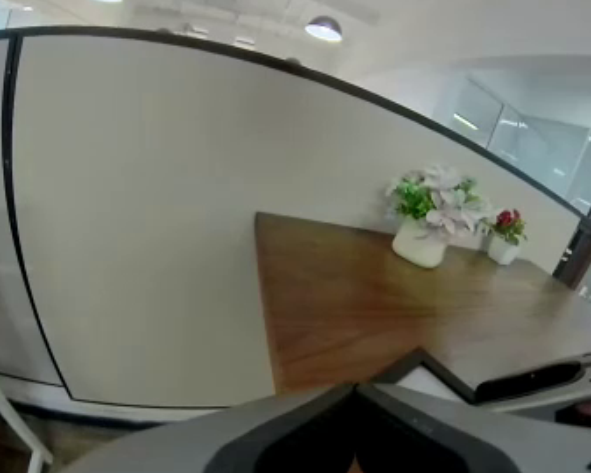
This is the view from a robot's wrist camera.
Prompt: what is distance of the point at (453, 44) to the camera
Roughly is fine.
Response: Approx. 232 cm

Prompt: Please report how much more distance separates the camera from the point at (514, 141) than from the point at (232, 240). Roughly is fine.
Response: Approx. 258 cm

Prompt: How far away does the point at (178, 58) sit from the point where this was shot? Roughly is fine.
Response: Approx. 37 cm

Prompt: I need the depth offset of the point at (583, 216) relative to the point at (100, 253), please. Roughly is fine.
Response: Approx. 30 cm

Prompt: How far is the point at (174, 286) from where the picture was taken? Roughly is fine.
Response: Approx. 53 cm

